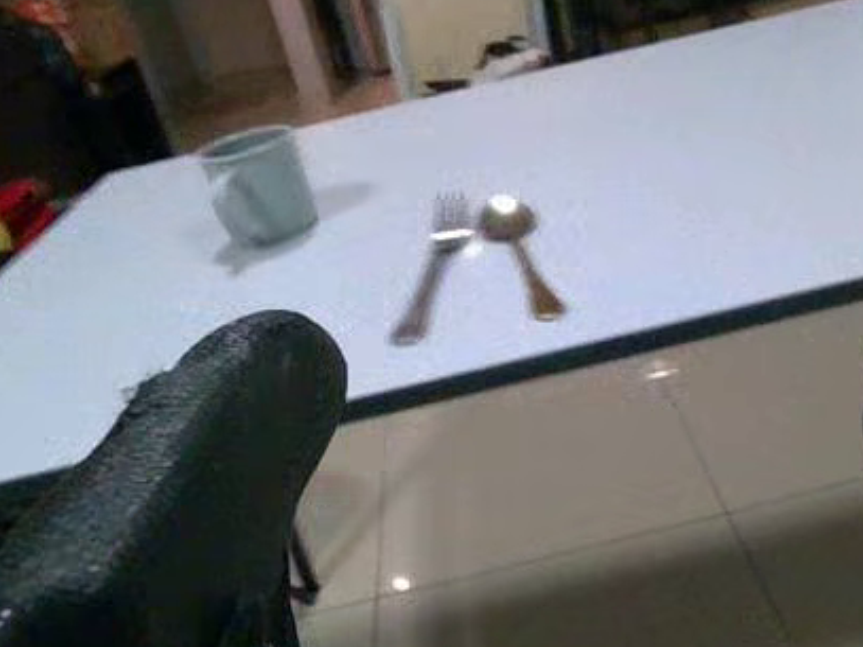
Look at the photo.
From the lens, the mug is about 0.623 metres away.
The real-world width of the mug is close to 0.068 metres.
